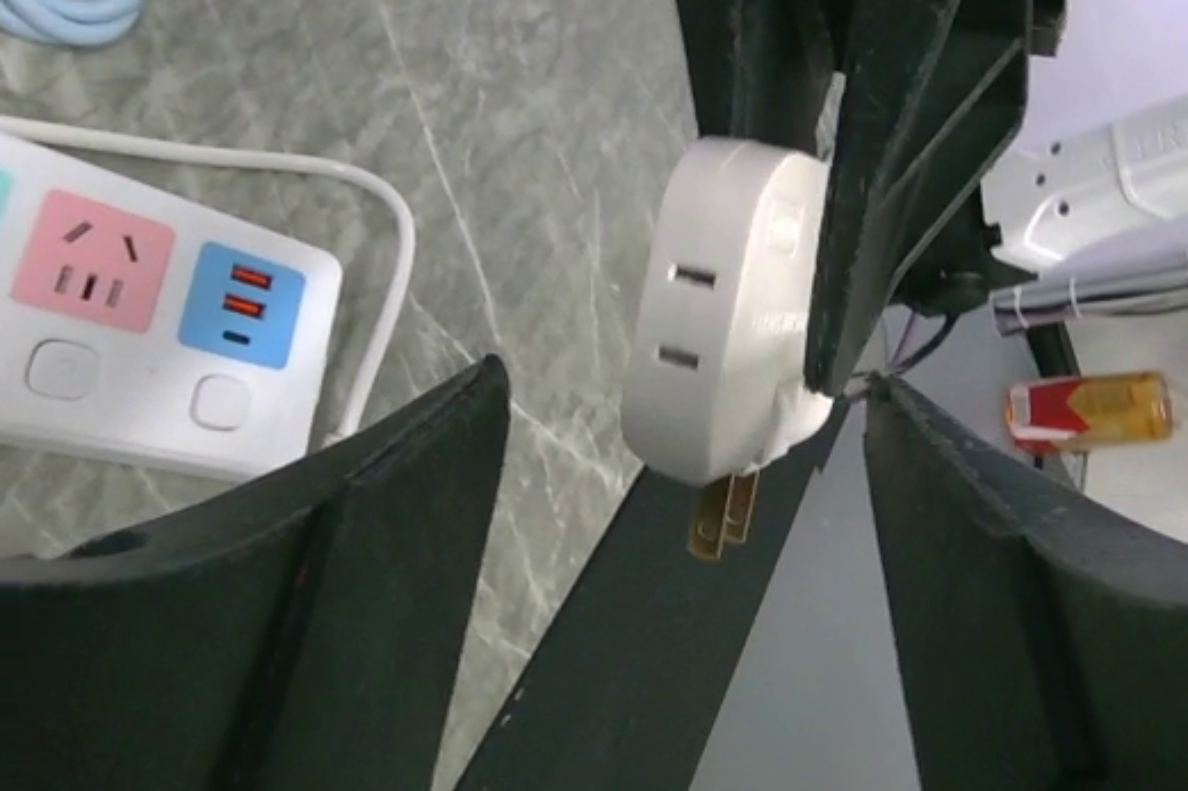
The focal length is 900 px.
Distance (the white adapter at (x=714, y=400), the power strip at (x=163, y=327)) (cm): 20.5
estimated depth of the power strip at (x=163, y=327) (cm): 26.0
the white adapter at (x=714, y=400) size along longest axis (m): 0.054
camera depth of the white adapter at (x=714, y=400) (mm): 135
